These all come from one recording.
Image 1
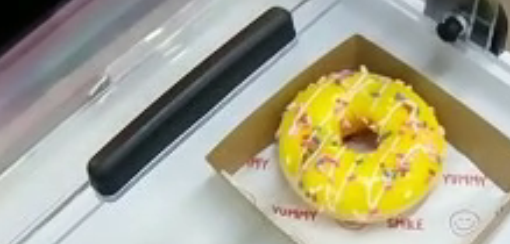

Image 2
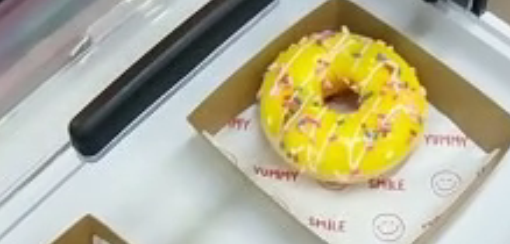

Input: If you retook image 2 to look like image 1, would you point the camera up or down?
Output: up
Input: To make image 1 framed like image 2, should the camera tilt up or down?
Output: down
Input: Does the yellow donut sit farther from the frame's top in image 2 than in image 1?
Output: no
